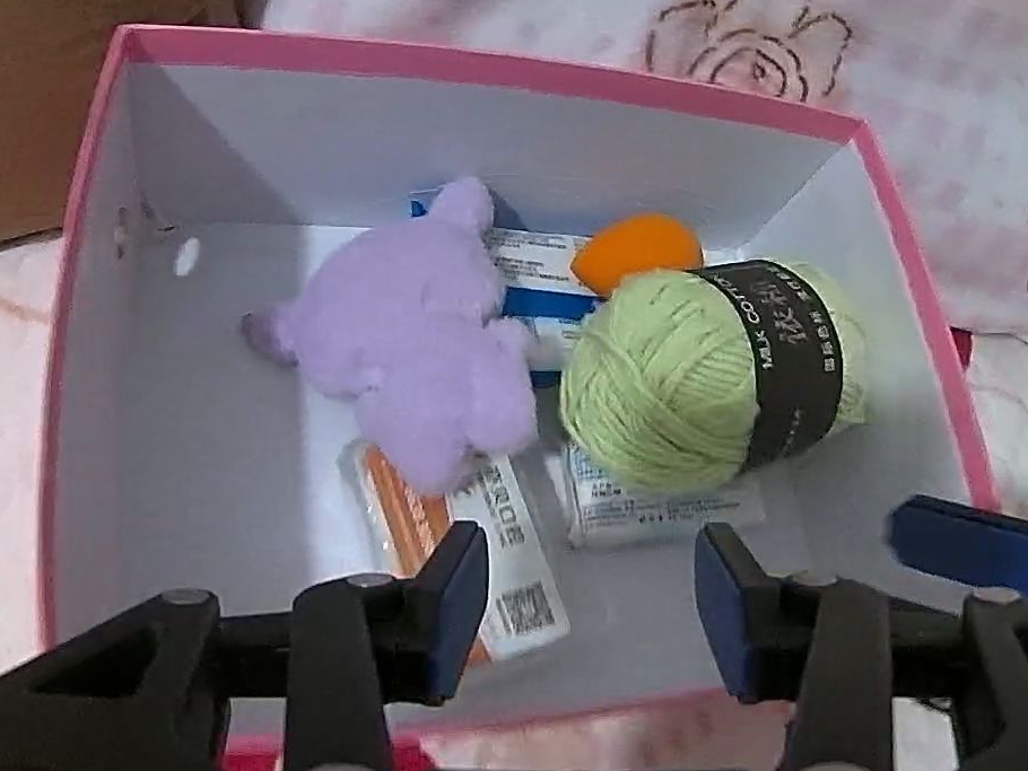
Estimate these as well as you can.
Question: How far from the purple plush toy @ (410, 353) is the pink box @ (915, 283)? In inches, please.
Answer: roughly 7.2 in

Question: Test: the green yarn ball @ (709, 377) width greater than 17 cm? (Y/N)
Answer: N

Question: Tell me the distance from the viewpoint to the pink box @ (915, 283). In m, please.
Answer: roughly 0.296 m

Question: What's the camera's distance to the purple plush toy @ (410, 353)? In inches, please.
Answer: roughly 10.3 in

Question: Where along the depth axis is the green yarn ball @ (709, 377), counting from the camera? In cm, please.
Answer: roughly 26.2 cm

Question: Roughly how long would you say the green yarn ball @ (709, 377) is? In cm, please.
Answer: roughly 10.9 cm

